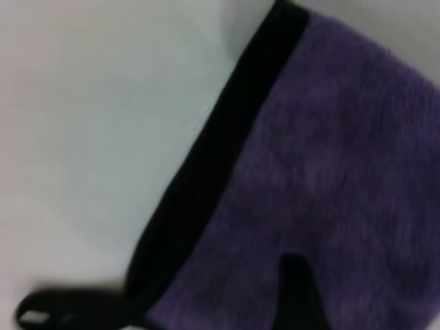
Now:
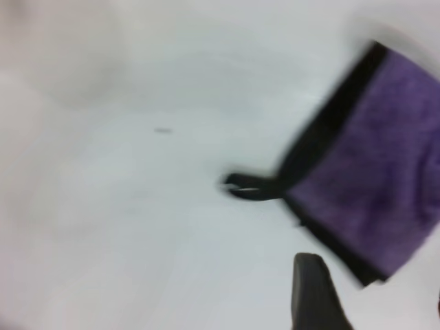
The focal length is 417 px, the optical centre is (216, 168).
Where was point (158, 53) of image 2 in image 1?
out of view
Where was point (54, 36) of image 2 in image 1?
out of view
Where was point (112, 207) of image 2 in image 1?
out of view
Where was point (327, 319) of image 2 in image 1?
on the gripper
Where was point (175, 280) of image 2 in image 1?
out of view
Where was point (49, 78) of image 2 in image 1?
out of view
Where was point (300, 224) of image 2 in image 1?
out of view
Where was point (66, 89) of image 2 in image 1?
out of view
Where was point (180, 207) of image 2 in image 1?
out of view
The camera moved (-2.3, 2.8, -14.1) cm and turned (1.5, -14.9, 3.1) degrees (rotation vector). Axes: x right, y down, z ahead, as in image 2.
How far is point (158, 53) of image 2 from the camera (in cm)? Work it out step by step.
Same point in image 1: out of view, so can't triangulate
Estimated depth ~ 29.5 cm
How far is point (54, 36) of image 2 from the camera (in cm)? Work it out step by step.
Same point in image 1: out of view, so can't triangulate
Estimated depth ~ 31.3 cm
